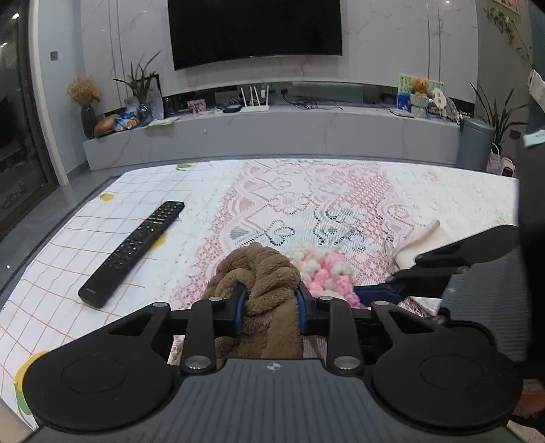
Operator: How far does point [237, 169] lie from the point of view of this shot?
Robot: Roughly 50.9 cm.
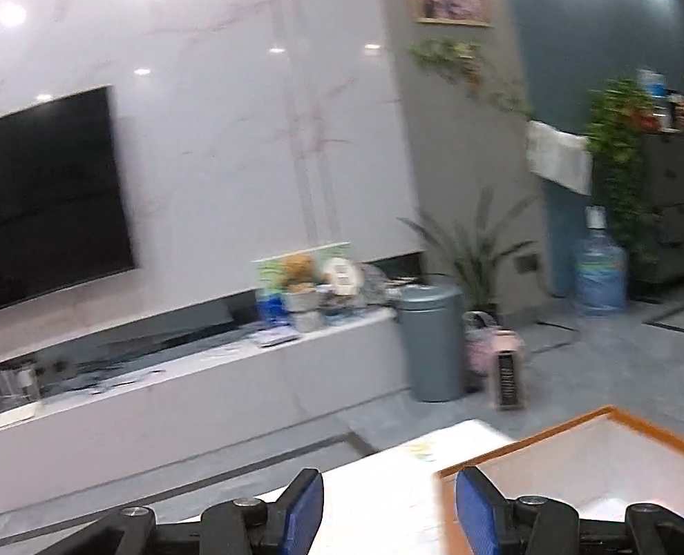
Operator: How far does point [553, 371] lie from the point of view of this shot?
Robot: Roughly 183.6 cm.
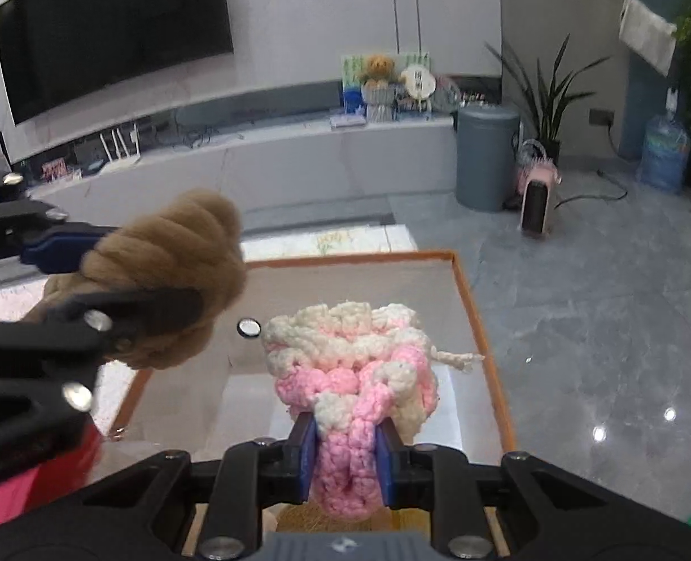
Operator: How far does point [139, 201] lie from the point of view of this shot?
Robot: Roughly 167.7 cm.
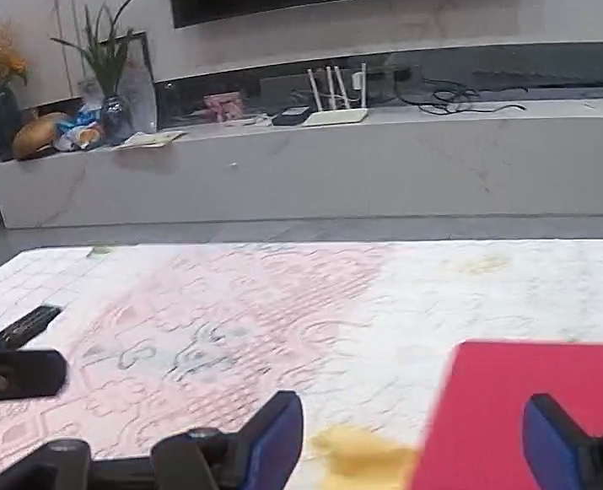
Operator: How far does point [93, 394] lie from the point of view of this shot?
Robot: Roughly 54.4 cm.
